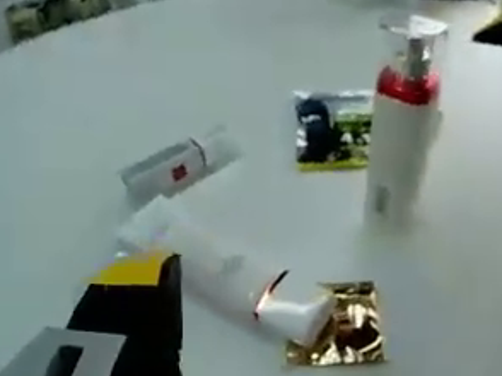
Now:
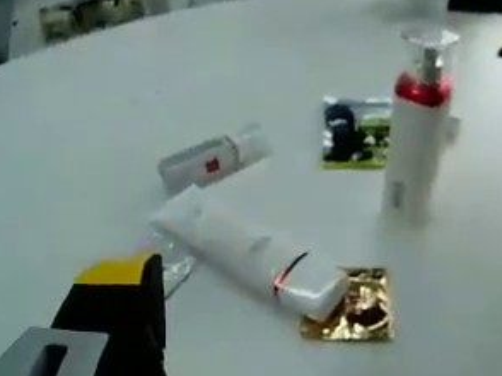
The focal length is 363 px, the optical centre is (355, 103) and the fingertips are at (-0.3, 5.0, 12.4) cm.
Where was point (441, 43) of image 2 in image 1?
[424, 33]
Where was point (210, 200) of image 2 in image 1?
[178, 214]
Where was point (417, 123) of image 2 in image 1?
[402, 122]
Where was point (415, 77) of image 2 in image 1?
[399, 72]
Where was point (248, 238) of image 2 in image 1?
[219, 257]
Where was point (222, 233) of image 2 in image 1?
[191, 251]
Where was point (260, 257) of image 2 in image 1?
[234, 278]
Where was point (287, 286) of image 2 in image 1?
[269, 310]
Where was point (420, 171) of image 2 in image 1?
[408, 175]
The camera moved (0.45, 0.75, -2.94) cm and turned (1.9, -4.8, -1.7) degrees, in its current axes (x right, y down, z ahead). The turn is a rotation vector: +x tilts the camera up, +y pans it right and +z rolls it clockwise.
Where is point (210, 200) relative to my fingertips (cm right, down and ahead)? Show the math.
In image 1: (178, 214)
Lens distortion: too large to triangulate
Depth ≈ 30.1 cm
Right of the camera ≈ -13.0 cm
Down from the camera ≈ 8.8 cm
From the fingertips = (right, down, depth) - fingertips = (-13.0, 8.8, 30.1) - (-0.3, 5.0, 12.4) = (-12.7, 3.8, 17.7) cm
Between the fingers? no
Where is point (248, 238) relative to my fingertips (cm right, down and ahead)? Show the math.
In image 1: (219, 257)
Lens distortion: too large to triangulate
Depth ≈ 25.1 cm
Right of the camera ≈ -8.0 cm
Down from the camera ≈ 10.1 cm
From the fingertips = (right, down, depth) - fingertips = (-8.0, 10.1, 25.1) - (-0.3, 5.0, 12.4) = (-7.7, 5.1, 12.7) cm
Between the fingers? no
